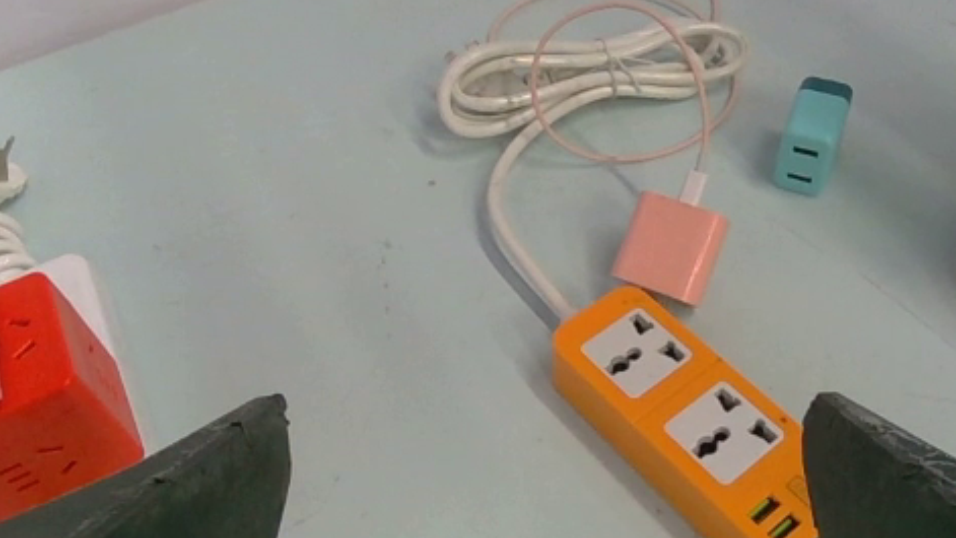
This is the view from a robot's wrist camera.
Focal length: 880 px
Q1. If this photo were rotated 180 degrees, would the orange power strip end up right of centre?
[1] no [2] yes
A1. 1

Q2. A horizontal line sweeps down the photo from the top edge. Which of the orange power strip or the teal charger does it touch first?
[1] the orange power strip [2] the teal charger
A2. 2

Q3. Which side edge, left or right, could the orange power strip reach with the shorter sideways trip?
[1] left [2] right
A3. 2

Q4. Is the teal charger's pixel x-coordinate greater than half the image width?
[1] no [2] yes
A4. 2

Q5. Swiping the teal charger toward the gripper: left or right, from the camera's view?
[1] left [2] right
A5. 1

